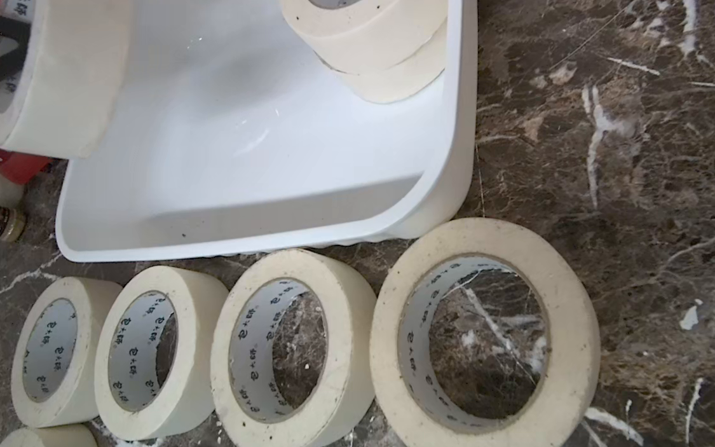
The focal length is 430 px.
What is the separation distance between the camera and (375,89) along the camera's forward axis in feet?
0.981

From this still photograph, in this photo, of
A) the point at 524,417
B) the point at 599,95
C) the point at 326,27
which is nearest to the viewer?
the point at 524,417

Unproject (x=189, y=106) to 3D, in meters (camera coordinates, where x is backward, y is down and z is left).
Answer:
(-0.460, -0.109, 0.161)

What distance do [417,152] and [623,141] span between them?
12.9 centimetres

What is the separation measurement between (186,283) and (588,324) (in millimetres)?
278

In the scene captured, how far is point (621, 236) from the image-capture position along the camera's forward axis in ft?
0.672

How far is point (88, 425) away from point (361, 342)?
315 millimetres

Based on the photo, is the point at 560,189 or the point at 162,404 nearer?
the point at 560,189

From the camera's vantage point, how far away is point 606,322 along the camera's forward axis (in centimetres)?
20.0

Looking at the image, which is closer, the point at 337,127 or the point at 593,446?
the point at 593,446

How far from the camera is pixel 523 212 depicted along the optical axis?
239 mm

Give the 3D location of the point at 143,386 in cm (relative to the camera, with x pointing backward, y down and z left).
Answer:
(-37.6, 12.0, 16.5)

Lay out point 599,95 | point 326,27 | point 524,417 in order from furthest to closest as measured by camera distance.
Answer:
1. point 326,27
2. point 599,95
3. point 524,417

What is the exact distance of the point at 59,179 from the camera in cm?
58.4

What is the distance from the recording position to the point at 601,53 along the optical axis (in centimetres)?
23.4

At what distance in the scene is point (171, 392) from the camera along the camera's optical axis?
0.319 meters

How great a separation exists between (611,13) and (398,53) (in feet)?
0.433

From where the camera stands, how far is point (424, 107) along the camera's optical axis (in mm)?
296

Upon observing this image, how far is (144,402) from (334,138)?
0.237m

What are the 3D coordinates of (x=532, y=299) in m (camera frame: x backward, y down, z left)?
(-0.224, 0.039, -0.098)

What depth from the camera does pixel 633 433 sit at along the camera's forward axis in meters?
0.183

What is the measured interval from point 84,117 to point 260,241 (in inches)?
4.74

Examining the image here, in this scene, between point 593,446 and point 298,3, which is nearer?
point 593,446
